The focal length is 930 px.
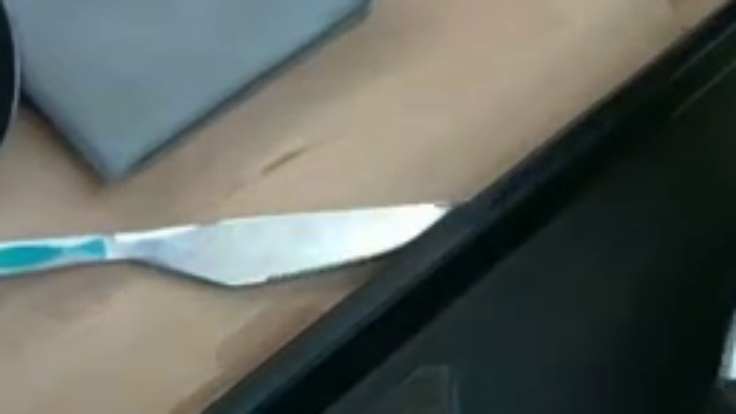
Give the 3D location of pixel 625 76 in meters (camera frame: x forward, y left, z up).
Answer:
(0.335, -0.095, 0.048)

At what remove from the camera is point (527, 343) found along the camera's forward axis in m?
0.292

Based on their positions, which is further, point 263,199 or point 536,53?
point 536,53

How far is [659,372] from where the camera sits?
1.000 feet

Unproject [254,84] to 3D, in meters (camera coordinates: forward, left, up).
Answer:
(0.283, 0.032, 0.036)

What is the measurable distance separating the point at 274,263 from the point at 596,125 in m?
0.116

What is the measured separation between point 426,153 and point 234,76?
2.57 inches

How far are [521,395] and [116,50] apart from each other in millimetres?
154

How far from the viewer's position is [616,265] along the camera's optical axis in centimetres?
31.0

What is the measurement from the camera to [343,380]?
0.873ft

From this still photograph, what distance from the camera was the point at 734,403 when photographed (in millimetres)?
92

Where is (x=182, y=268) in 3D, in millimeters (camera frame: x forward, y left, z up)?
(263, 49, -17)

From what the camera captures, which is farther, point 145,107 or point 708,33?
point 708,33

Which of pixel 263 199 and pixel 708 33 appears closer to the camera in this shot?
pixel 263 199

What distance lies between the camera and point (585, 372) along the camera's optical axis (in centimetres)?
29.6

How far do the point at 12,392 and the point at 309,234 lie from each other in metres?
0.087

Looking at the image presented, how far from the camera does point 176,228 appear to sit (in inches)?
10.45

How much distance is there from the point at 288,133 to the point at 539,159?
0.257 ft

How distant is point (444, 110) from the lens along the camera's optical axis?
30.6 cm

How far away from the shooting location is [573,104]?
0.324 meters

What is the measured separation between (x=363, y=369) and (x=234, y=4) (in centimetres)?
11.3
